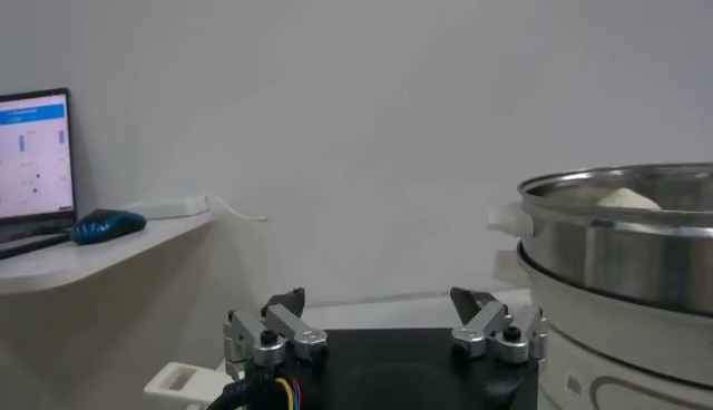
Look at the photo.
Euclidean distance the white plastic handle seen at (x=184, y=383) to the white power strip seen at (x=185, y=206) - 32.7 centimetres
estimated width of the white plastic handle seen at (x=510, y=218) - 4.1 centimetres
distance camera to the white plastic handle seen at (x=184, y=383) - 35.4 centimetres
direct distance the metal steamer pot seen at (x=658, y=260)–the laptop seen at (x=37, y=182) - 90.3 centimetres
